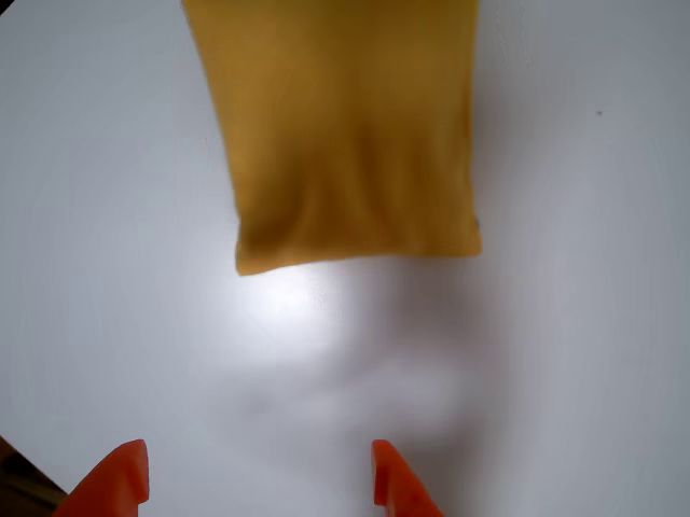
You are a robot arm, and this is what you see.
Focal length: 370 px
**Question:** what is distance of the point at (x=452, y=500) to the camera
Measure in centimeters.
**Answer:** 22.7 cm.

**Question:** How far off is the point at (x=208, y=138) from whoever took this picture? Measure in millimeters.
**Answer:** 147 mm.

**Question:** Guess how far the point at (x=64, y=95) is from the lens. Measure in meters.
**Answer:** 0.140 m.

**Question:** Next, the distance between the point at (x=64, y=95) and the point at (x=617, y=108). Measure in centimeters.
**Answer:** 21.5 cm.

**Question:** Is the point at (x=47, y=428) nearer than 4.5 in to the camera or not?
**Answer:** No.

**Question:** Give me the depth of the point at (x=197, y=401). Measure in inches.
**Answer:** 7.5 in.

